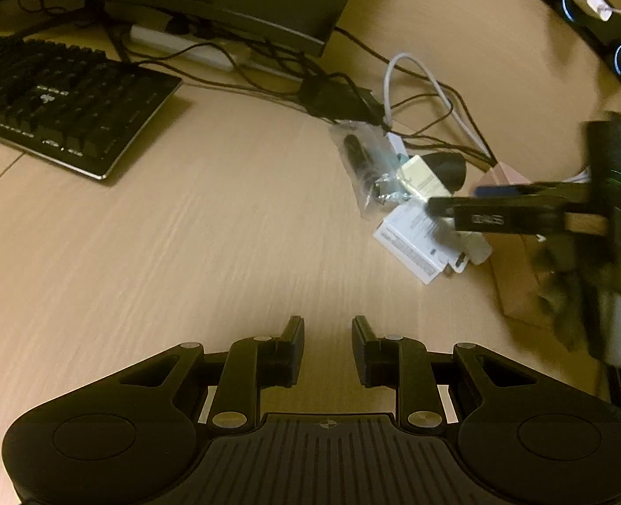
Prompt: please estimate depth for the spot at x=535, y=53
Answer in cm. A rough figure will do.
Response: 34 cm

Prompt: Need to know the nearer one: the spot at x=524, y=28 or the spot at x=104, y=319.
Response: the spot at x=104, y=319

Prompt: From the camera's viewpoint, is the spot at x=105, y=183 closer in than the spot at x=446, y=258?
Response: yes

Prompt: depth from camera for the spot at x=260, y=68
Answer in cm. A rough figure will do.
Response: 43 cm

